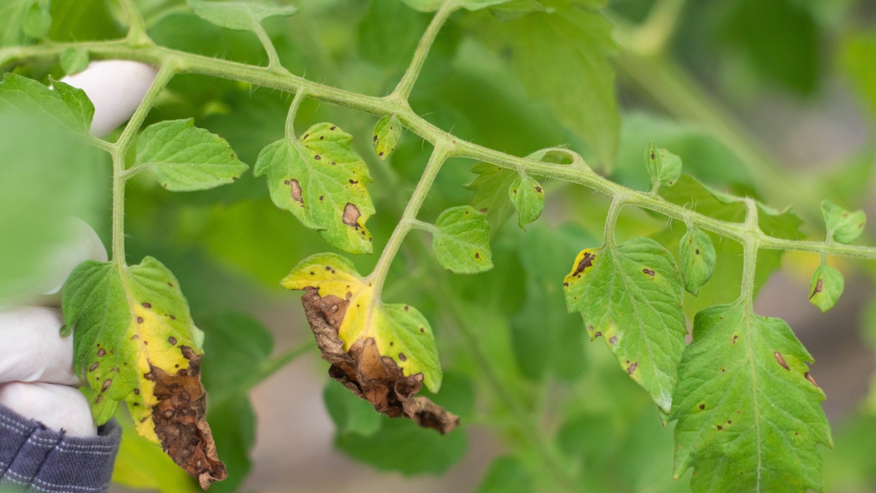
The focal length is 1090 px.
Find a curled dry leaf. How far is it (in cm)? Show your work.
Location: (372, 341)
Edge pixels: (301, 262), (449, 431)
Span in the image = sqrt((449 - 301)^2 + (431 - 262)^2) = 225 px
Real span: about 6.6 cm
Depth = focal length * real span / span in the image = 1090 * 6.6 / 225 = 32.0 cm
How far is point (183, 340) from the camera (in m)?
0.33
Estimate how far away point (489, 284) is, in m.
0.48
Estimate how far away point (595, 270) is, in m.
0.33
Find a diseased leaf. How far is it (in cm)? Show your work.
Location: (142, 357)
Edge pixels: (93, 261), (208, 483)
Span in the image = sqrt((208 - 93)^2 + (483 - 261)^2) = 250 px
Real span: about 7.5 cm
Depth = focal length * real span / span in the image = 1090 * 7.5 / 250 = 32.7 cm
